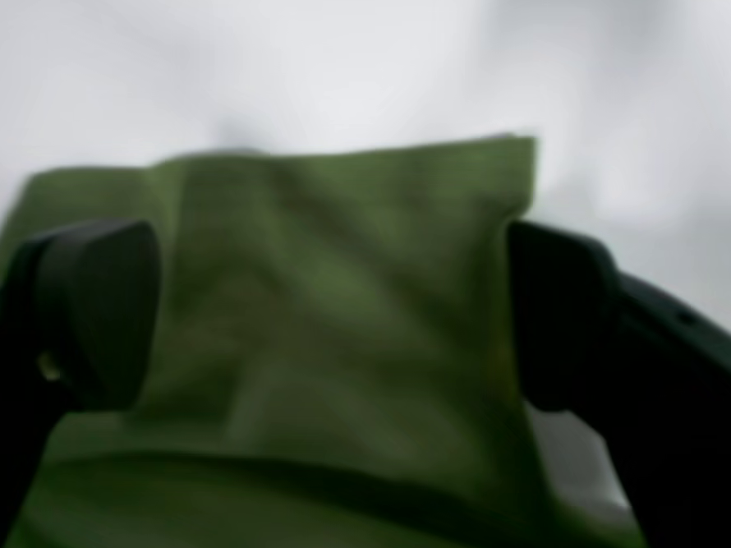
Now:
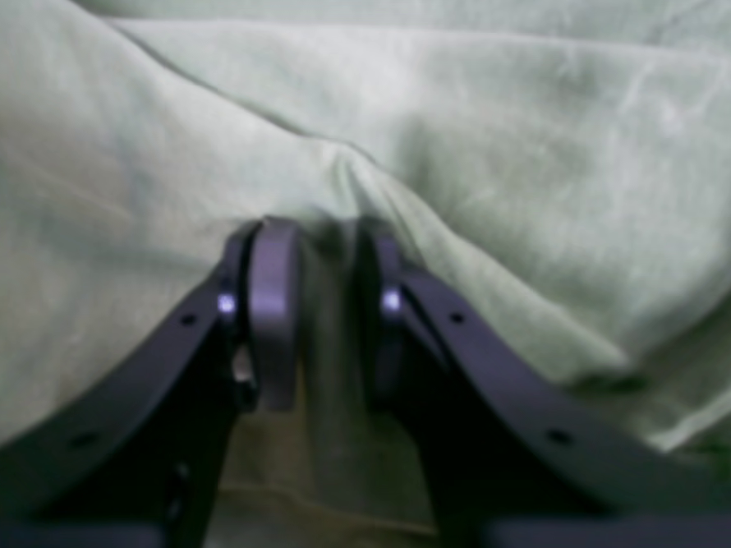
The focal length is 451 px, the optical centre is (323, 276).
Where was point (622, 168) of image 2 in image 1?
out of view
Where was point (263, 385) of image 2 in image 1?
moved
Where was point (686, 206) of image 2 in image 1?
out of view
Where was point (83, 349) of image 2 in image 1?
out of view
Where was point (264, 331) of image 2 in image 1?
moved
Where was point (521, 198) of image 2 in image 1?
out of view
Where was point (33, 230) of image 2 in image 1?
out of view
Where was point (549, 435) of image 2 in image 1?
on the gripper
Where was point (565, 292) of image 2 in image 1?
out of view
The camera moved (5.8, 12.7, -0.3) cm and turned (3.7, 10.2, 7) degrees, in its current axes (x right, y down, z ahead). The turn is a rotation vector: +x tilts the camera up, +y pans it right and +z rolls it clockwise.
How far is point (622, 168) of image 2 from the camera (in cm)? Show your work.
Same point in image 1: out of view, so can't triangulate
Depth by eye: about 10.7 cm
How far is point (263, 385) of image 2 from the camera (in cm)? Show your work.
Same point in image 1: it moved, so can't triangulate
Depth by eye: about 9.7 cm
